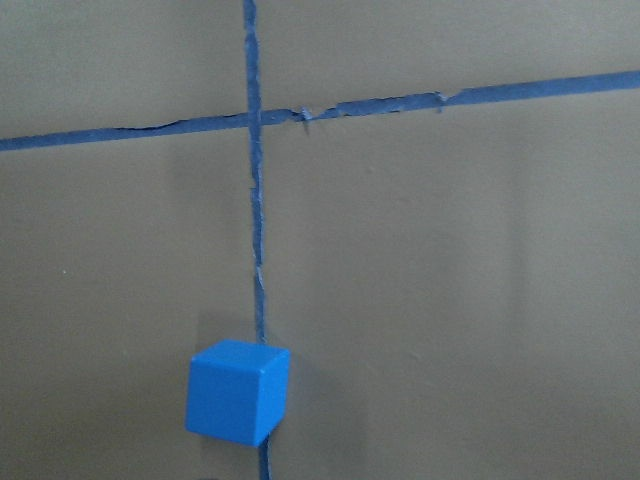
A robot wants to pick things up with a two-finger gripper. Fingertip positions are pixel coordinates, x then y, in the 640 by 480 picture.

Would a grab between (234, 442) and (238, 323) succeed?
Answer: Yes

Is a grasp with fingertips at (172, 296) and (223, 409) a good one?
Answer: No

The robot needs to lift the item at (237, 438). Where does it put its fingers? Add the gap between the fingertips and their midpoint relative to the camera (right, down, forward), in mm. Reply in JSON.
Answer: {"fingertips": [[223, 325], [265, 446]], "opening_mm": 85, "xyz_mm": [-52, 99, 312]}

